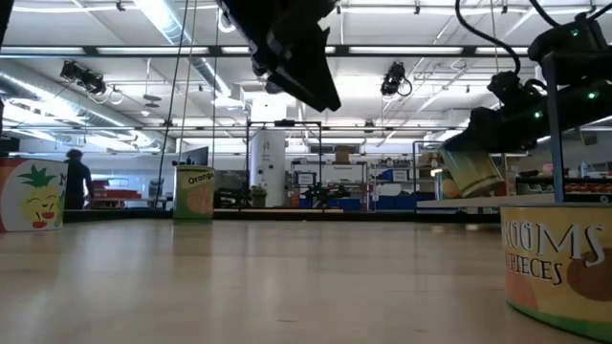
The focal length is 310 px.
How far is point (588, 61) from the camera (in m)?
0.390
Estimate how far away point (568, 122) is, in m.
0.412
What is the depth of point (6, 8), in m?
0.384
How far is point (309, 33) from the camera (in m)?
0.277
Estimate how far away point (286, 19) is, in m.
0.238
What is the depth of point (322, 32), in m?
0.279
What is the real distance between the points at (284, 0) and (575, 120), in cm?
39.9
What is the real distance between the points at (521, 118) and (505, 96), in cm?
4.3
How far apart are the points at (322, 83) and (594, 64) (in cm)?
35.8
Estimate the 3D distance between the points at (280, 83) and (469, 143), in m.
0.314
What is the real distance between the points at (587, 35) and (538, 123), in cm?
11.8
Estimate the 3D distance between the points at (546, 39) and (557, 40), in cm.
1.3
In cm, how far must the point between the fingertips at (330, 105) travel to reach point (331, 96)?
3.3
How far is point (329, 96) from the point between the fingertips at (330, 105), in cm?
3.5
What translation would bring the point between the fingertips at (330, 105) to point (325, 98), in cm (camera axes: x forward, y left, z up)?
-3.5, 0.8, -0.1
